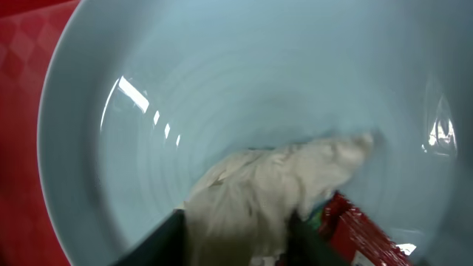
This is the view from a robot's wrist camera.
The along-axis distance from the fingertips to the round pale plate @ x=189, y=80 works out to 0.032 meters.
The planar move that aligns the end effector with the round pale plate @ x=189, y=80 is 0.019 meters to the left and 0.048 meters up.
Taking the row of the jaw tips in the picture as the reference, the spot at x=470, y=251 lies below it.
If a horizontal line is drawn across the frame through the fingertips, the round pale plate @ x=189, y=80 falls above it.
